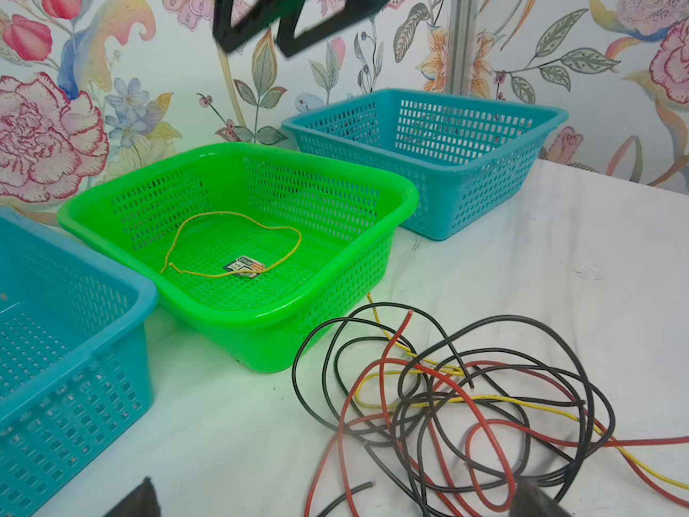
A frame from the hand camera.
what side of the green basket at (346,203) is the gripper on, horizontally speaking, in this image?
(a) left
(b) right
a
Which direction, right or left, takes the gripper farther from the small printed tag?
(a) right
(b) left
a
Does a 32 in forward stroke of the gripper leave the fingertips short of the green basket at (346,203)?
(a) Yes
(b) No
b
